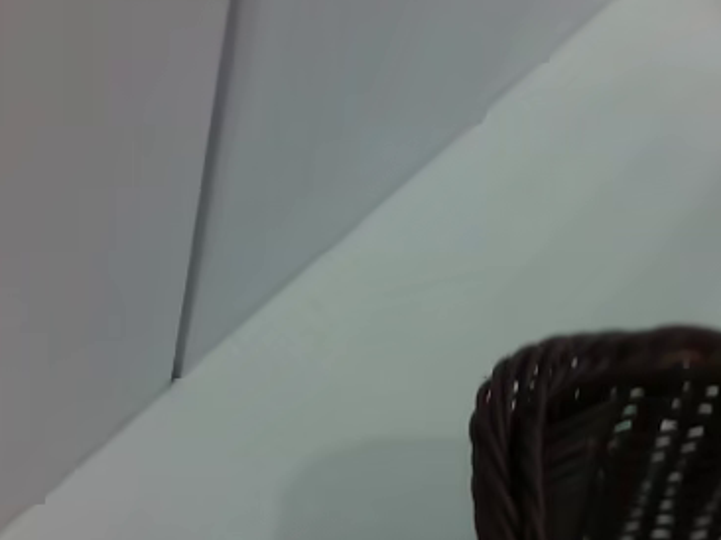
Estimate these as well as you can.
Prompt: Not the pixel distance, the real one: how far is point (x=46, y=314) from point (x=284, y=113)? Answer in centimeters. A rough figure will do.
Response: Looks like 10 cm.

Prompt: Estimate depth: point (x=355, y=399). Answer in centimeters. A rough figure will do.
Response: Its depth is about 41 cm.

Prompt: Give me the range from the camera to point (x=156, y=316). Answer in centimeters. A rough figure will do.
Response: Roughly 36 cm.

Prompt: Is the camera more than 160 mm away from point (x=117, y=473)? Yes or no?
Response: Yes.

